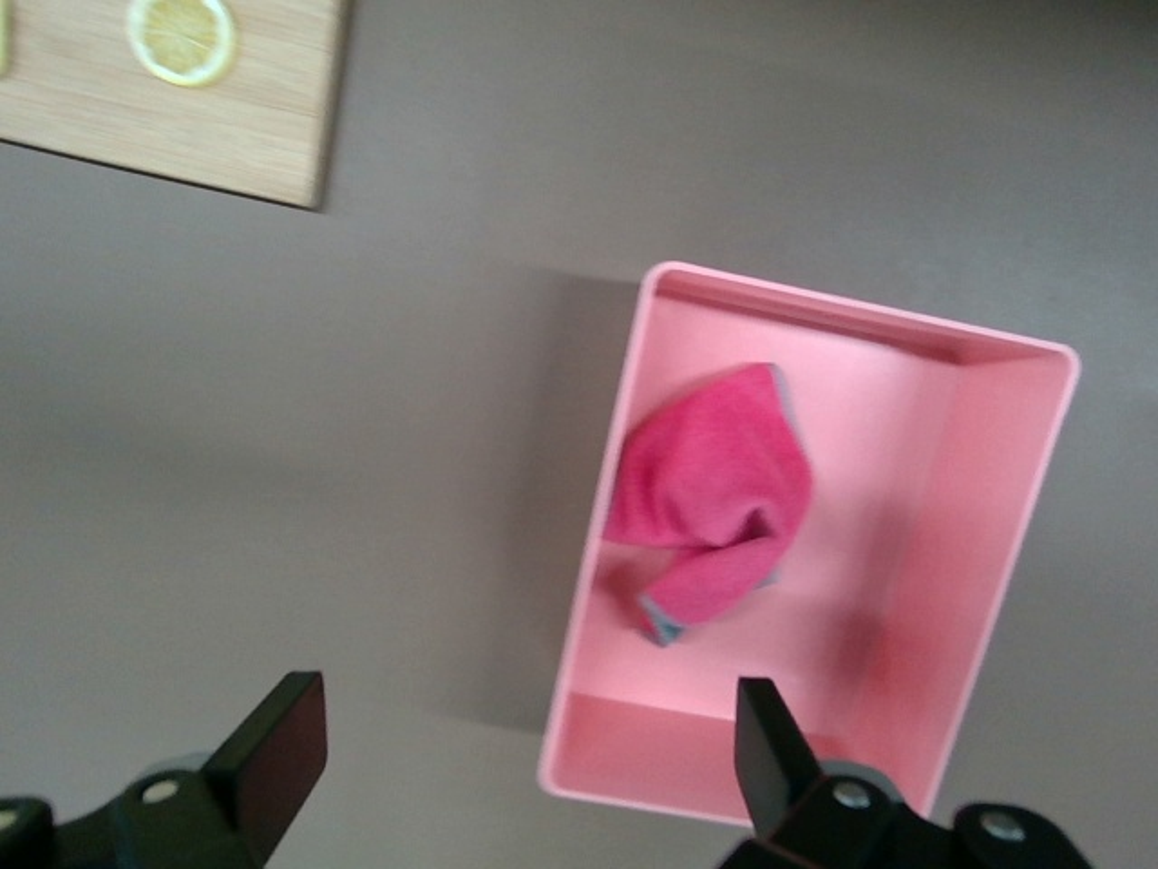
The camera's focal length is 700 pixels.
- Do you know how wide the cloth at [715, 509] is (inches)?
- 6 in.
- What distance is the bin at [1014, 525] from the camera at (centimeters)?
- 40 cm.
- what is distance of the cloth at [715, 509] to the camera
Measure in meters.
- 0.44 m.
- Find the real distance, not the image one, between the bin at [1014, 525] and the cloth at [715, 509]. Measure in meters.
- 0.17 m.
